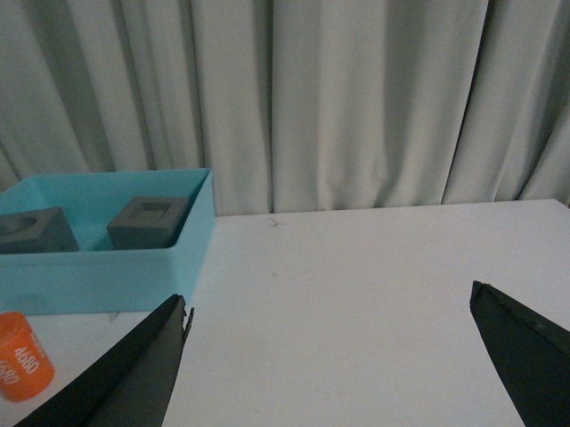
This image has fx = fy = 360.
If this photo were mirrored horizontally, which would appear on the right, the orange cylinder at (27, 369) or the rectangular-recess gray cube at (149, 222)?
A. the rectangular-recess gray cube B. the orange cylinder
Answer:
B. the orange cylinder
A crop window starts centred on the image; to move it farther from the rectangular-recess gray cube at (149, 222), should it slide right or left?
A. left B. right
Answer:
B. right
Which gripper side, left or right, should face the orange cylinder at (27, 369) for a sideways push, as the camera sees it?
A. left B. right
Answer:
A. left
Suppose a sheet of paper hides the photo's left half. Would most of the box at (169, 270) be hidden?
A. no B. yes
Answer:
B. yes
